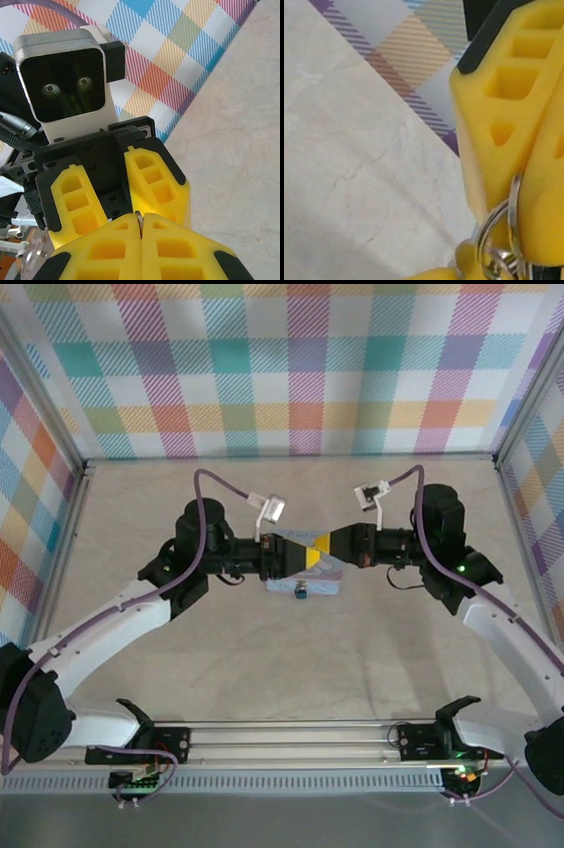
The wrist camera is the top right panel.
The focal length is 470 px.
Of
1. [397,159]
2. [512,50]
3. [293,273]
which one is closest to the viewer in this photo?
[512,50]

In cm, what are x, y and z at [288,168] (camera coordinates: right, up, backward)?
(-13.0, -2.7, -48.6)

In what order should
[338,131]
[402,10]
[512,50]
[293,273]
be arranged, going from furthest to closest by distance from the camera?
[402,10] → [338,131] → [293,273] → [512,50]

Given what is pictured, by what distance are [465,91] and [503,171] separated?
2.4 centimetres

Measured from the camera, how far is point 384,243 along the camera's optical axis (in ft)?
1.699

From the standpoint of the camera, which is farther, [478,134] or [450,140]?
[450,140]

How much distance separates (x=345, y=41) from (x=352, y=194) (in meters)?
0.241

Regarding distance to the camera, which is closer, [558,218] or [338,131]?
[558,218]

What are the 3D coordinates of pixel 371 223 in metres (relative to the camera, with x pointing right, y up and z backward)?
(-0.054, -0.088, -0.520)

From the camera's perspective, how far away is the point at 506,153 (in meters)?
0.081

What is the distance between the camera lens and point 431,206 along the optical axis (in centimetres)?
60.2

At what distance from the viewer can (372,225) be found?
52.0 centimetres

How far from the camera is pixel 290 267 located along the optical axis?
43.1 cm

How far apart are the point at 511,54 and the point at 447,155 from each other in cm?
58.7

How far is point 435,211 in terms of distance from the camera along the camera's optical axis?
601 millimetres

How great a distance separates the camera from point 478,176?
85mm

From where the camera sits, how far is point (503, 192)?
3.09 inches

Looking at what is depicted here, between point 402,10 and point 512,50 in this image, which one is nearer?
point 512,50

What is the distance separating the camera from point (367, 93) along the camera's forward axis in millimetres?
638

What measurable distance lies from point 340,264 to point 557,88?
0.413 m

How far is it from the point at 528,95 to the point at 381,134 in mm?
528

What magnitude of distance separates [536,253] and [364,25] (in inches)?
26.64

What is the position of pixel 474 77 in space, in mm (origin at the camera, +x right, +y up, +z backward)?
(11, 13, -98)
